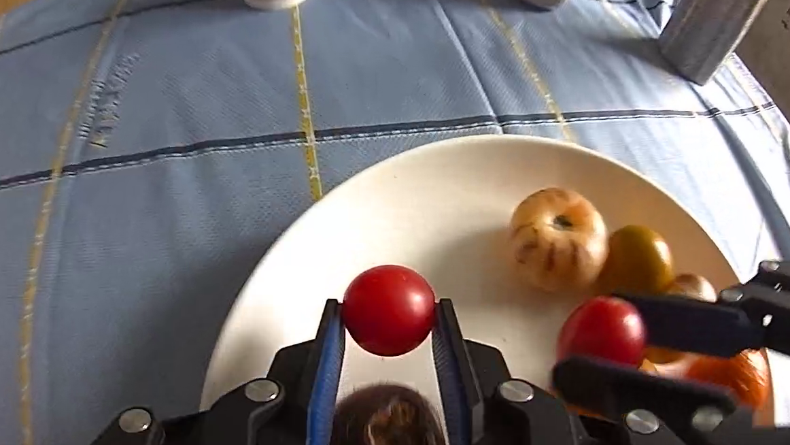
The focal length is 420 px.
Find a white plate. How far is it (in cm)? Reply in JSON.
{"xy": [432, 211], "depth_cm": 17.7}
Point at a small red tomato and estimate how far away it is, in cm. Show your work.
Pixel: (387, 309)
Endpoints: (342, 310), (434, 310)
Size in pixels = 434 - 342 = 92 px
Actual size ~ 2.5 cm
Depth = focal length * actual size / size in pixels = 420 * 2.5 / 92 = 11.4 cm
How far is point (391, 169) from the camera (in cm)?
16.6
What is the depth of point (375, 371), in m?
0.148
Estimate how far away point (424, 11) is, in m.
0.295
